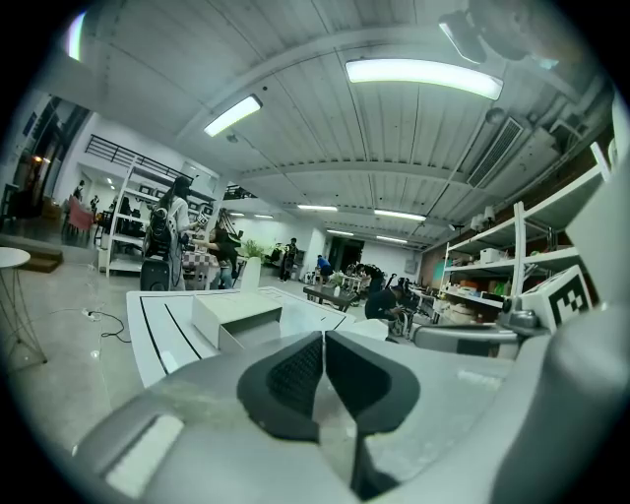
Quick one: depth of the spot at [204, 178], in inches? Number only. 111.6
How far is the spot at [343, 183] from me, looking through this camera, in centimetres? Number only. 300.6
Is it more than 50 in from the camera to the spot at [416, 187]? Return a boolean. true
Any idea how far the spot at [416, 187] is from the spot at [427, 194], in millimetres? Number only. 332
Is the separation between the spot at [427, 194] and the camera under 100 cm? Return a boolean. false
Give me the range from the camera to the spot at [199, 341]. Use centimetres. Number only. 25.7
